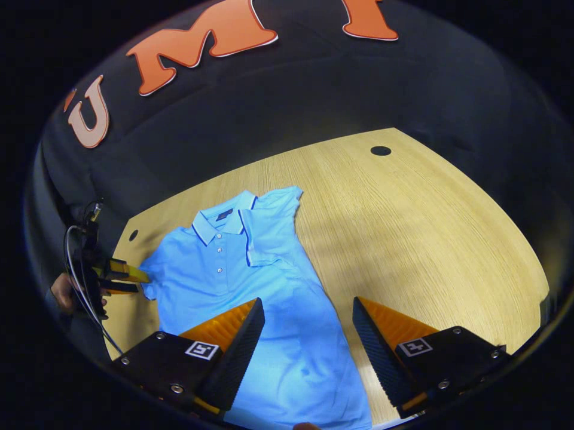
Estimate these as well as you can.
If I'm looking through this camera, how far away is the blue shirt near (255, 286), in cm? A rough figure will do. 25 cm
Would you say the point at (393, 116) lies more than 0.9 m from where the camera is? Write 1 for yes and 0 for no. 0
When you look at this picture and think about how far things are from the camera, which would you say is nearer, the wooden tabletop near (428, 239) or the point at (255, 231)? the wooden tabletop near (428, 239)
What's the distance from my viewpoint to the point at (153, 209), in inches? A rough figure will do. 22 in
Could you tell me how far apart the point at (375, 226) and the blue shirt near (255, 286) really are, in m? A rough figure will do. 0.21 m
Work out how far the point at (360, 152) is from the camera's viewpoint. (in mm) 423 mm
